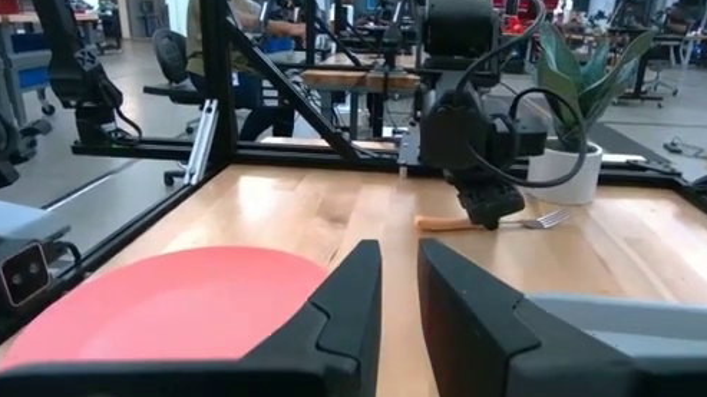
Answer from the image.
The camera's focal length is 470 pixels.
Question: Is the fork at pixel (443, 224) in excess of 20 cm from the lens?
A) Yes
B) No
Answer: A)

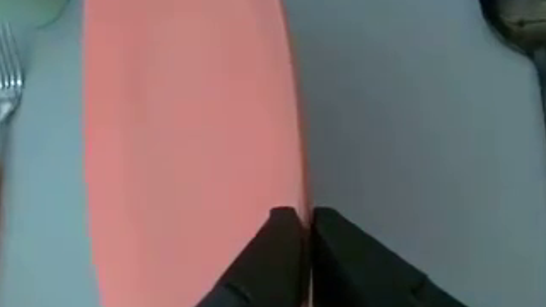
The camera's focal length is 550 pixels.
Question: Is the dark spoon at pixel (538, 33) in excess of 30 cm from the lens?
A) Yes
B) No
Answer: B)

